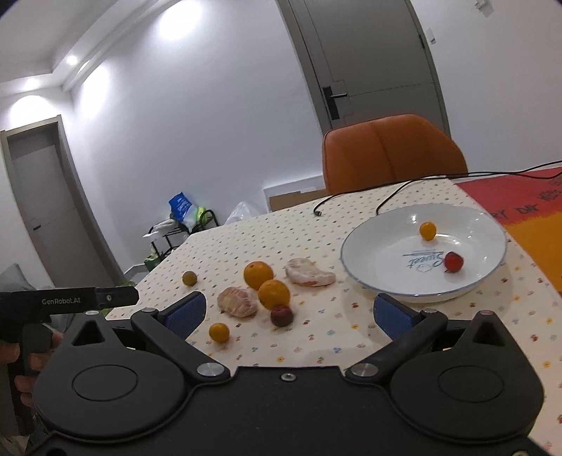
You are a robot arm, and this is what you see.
**Which object lies further away from the lens, point (100, 107) or point (169, 47)?
Options: point (169, 47) | point (100, 107)**
point (100, 107)

**Who's farther from the camera here, point (179, 310) or point (142, 56)?
Options: point (142, 56) | point (179, 310)**
point (142, 56)

**How far from point (134, 202) is point (169, 47)?
Options: 1.46 m | 0.96 m**
1.46 m

**How far off is point (307, 29) from whoever took this picture?
Options: 2.02 m | 1.35 m**
1.35 m

**Work out how far point (339, 43) is from the camera's viewpoint.
Options: 1.36 m | 2.52 m**
1.36 m

**Estimate the camera's range to point (134, 202).
Options: 2.21 m | 4.61 m**
2.21 m

**How far would I have to move to get from point (179, 310) to point (142, 56) in a straight line?
Options: 2.43 m | 0.94 m | 1.51 m**
2.43 m

